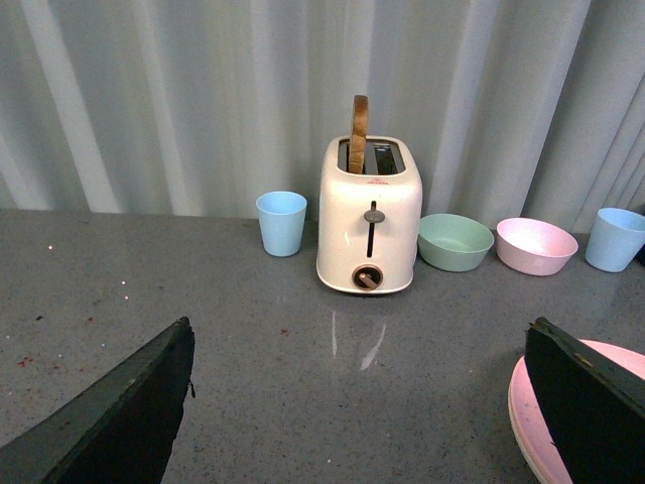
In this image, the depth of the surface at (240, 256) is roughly 640 mm.
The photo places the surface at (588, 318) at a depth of 541 mm.
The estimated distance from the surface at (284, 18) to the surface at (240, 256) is 358 mm.
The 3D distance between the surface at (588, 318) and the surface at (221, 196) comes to 619 mm.
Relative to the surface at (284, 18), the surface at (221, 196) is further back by 177 mm.
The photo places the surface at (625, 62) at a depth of 560 mm.
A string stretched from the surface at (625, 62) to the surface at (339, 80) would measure 404 mm.
